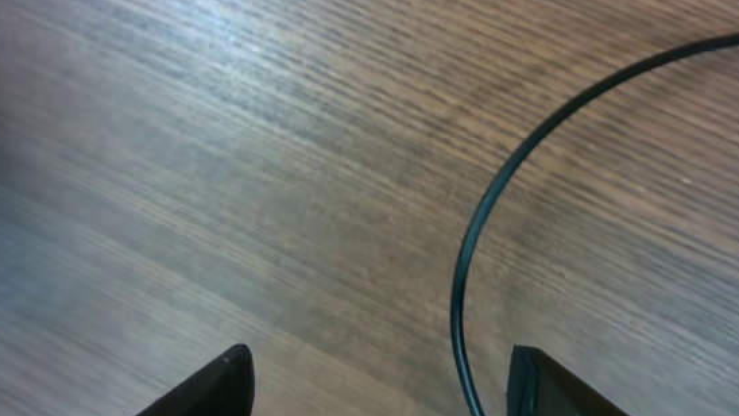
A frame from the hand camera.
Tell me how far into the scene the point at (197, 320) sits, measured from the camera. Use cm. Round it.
16 centimetres.
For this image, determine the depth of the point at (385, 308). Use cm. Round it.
15 centimetres.
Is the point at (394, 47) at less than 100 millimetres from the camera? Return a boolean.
False
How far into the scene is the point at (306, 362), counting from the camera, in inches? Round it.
6 inches.
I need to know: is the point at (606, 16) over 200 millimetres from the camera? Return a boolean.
False
